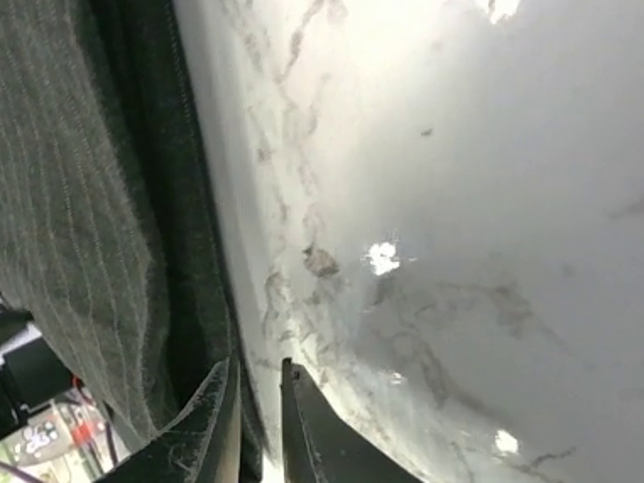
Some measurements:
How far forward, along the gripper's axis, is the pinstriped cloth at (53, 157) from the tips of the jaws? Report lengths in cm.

7.2 cm.

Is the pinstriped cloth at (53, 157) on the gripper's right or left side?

Left.

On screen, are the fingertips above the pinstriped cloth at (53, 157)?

No.

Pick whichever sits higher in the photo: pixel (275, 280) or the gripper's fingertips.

Pixel (275, 280).

